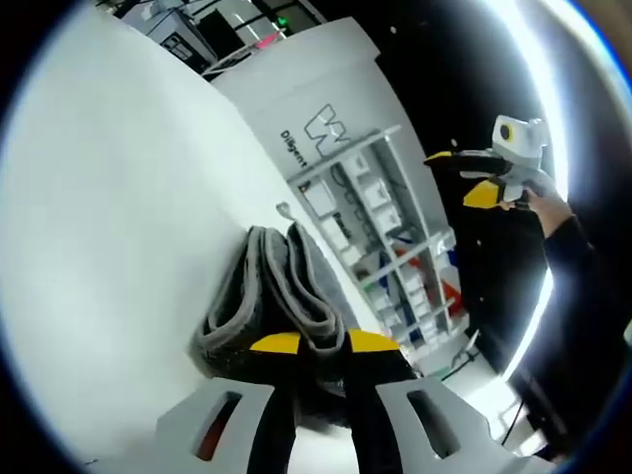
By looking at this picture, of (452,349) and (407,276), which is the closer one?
(407,276)

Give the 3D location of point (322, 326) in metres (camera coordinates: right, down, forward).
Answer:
(0.003, 0.046, 0.102)

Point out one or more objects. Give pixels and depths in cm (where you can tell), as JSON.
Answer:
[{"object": "towel", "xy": [282, 283]}, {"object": "logo", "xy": [317, 118], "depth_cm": 251.1}]

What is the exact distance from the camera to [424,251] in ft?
9.289

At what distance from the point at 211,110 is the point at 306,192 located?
2034 mm

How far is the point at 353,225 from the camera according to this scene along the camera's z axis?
9.763ft

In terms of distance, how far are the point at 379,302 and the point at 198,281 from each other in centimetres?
326.1

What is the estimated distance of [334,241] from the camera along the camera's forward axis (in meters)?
2.686

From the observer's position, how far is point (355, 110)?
2.504 m

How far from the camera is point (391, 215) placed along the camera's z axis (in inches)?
90.58

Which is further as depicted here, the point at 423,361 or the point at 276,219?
the point at 423,361

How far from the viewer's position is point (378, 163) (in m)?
2.713

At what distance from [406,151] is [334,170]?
1.180 m

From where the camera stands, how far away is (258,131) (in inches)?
98.91

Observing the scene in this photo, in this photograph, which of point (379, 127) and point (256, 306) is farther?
point (379, 127)

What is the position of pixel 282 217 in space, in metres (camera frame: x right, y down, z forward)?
(-0.079, -0.046, 0.497)

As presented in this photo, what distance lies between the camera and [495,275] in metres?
2.827
